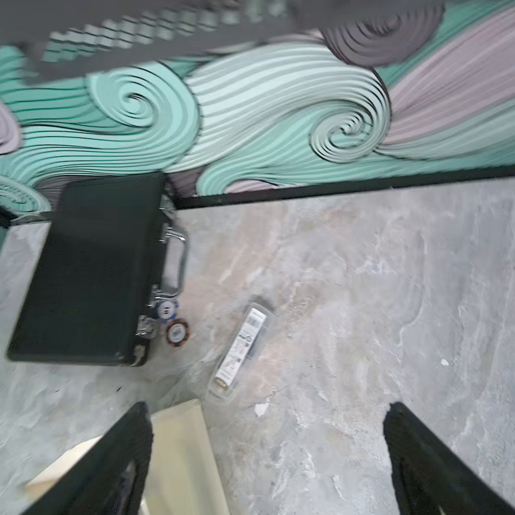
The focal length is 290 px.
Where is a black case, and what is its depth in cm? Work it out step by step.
Position in the image: (93, 294)
Edge pixels: (78, 362), (144, 174)
Apparent size = √((144 - 78)² + (362 - 174)²) = 199 px
Real size ≈ 30.2 cm
Distance from the camera = focal length × real size / apparent size = 290 × 30.2 / 199 = 44.0 cm
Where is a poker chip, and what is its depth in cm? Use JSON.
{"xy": [179, 328], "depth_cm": 46.4}
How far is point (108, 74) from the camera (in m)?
0.382
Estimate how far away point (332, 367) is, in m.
0.401
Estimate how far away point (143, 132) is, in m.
0.461
